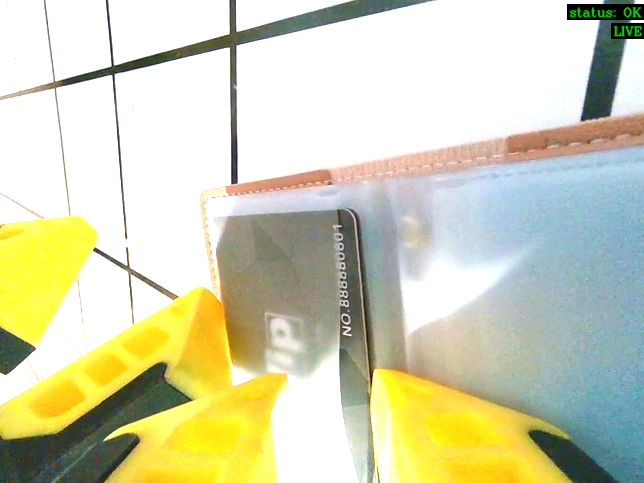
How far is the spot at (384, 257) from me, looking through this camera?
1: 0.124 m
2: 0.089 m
2
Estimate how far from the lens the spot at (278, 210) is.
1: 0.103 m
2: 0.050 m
1
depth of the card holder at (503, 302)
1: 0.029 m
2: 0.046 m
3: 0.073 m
3
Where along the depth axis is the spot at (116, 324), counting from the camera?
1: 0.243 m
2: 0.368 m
1
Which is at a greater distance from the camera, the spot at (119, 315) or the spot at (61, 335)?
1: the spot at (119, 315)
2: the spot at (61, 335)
2
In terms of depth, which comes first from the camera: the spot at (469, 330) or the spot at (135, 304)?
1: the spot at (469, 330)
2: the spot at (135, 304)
1
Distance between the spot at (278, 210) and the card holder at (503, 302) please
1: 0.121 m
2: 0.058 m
2
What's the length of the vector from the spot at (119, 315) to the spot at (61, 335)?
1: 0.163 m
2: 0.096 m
1
